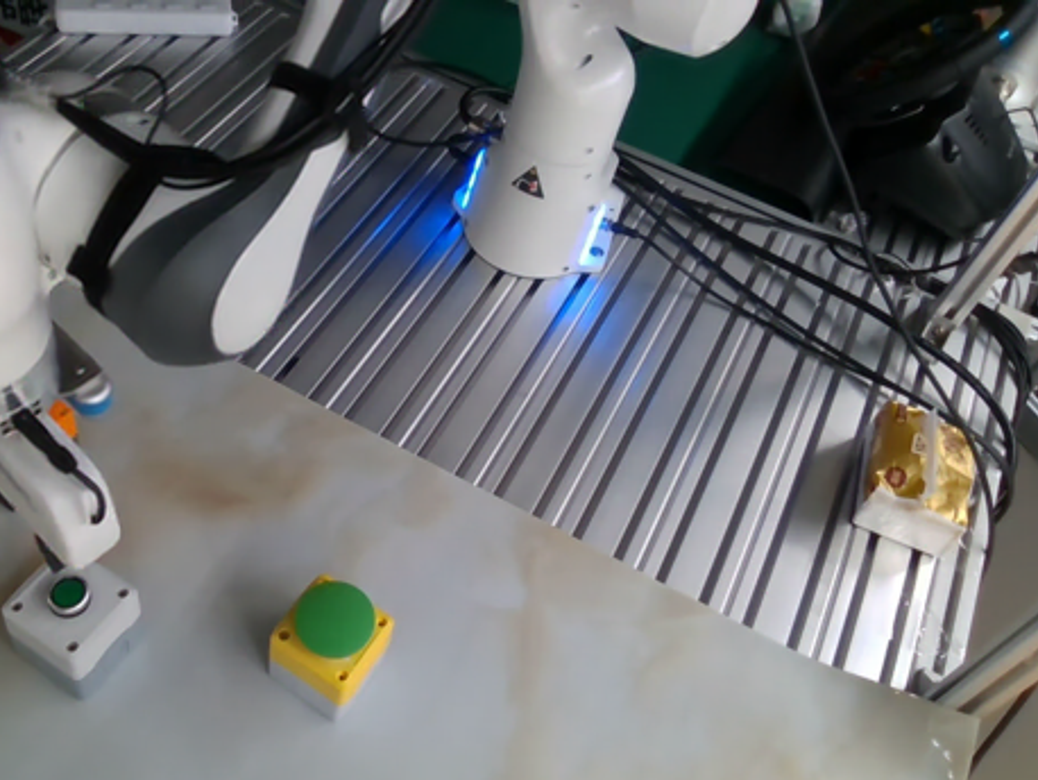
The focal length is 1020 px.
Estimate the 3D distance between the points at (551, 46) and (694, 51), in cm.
13.4
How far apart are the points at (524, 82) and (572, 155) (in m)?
0.085
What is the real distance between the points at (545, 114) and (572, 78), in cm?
4.6
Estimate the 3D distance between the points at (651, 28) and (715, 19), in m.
0.053
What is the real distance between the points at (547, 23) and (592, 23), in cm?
5.8
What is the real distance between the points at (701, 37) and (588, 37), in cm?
13.3
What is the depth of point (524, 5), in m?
0.935
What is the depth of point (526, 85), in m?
0.986
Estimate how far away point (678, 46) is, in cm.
87.0
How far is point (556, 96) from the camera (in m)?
0.964
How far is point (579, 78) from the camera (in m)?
0.951
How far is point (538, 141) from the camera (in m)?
1.009
